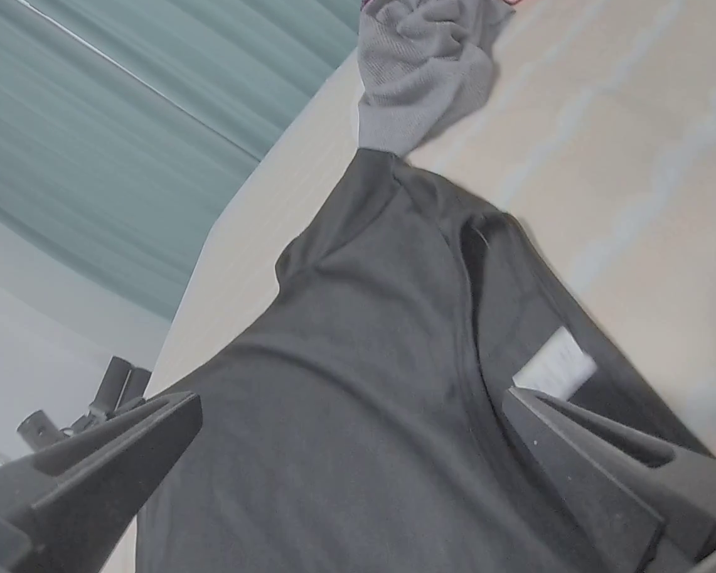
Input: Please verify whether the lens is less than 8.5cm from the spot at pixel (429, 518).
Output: no
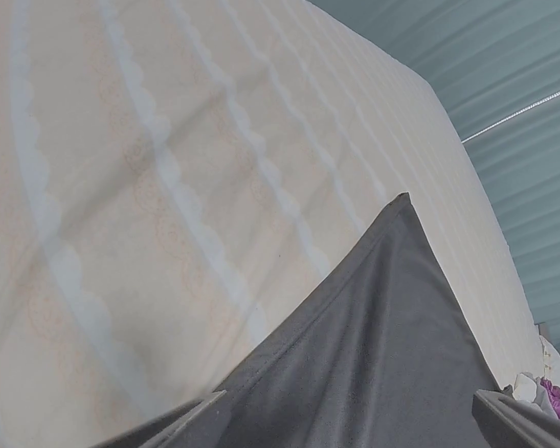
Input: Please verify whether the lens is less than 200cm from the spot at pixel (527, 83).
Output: yes
